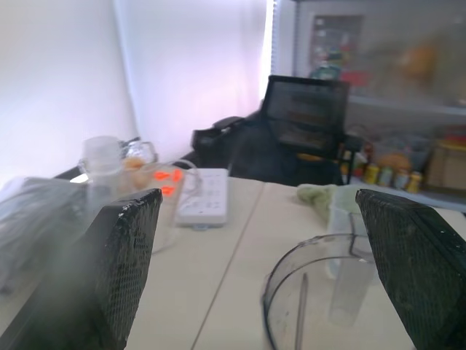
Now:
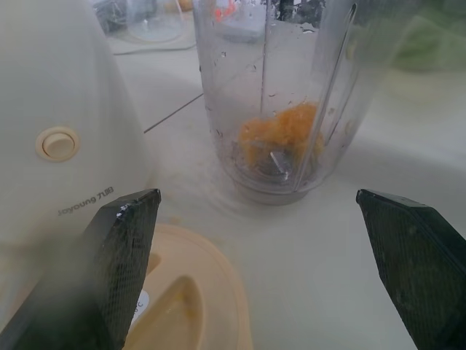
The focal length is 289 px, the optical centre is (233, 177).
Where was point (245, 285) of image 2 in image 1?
out of view
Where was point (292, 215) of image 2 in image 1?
out of view
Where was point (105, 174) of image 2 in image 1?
out of view
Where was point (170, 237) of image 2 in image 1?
out of view
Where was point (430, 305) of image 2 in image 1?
on the gripper
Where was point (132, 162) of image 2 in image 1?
out of view
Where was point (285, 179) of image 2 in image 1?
out of view
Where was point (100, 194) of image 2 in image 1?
out of view
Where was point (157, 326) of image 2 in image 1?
out of view
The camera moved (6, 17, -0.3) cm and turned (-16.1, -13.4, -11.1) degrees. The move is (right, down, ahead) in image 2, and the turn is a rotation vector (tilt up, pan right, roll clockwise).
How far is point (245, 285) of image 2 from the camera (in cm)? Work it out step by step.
In image 1: out of view, so can't triangulate
Estimated depth ≈ 18.0 cm
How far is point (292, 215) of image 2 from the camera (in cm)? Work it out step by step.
In image 1: out of view, so can't triangulate
Estimated depth ≈ 22.4 cm
